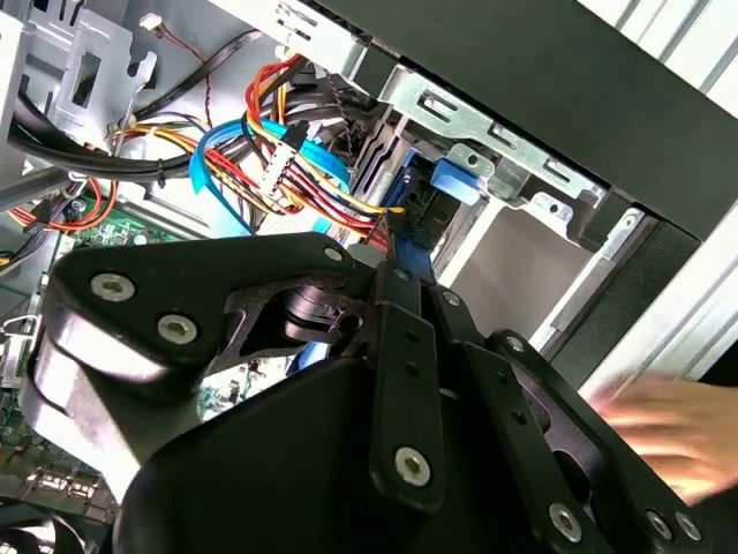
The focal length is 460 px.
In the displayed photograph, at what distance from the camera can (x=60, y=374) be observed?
0.229 feet

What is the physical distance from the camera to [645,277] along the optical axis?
161mm

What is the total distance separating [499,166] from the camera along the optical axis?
163mm

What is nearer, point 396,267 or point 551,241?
point 396,267

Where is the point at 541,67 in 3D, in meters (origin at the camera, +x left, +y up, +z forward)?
(-0.051, 0.060, 0.132)

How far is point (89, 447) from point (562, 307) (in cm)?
15.5

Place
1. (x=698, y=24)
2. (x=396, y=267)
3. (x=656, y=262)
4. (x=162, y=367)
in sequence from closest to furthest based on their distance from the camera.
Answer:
(x=162, y=367) → (x=396, y=267) → (x=656, y=262) → (x=698, y=24)

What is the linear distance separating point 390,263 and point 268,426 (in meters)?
0.066

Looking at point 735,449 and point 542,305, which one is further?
point 735,449

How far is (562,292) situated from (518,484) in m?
0.118

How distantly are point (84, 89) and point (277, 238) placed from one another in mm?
195

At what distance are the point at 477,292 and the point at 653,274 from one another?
127 mm

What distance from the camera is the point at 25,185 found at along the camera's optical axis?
23.2 centimetres

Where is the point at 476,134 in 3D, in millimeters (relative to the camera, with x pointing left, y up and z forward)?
(-34, 44, 142)

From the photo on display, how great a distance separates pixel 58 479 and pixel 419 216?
0.376 m

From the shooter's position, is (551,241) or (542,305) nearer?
(542,305)

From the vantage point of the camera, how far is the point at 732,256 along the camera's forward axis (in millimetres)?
362

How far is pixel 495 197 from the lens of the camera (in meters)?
0.165

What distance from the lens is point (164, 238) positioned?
1.007 feet

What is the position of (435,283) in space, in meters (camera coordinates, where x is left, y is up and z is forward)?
(-0.020, -0.003, 0.135)

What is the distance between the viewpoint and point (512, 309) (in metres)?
0.229

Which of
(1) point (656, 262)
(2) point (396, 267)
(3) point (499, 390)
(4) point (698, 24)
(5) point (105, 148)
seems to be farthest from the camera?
(4) point (698, 24)

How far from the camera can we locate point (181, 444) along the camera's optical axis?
0.060m
